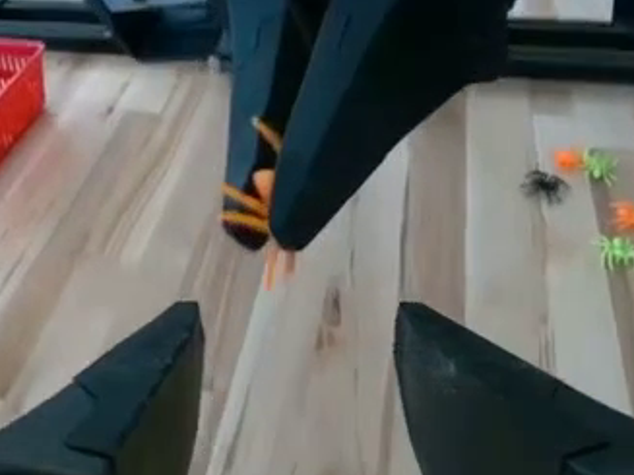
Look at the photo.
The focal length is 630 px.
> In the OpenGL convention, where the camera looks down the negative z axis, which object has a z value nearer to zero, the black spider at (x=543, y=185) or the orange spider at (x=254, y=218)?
The orange spider
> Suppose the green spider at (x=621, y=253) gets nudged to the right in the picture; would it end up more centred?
No
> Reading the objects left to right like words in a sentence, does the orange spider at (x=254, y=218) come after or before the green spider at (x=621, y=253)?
Before
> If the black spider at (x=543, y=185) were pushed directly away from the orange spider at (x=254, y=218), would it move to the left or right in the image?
Right
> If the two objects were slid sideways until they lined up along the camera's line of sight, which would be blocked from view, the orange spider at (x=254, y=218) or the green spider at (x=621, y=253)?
The green spider
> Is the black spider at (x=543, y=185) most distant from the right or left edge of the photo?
Left
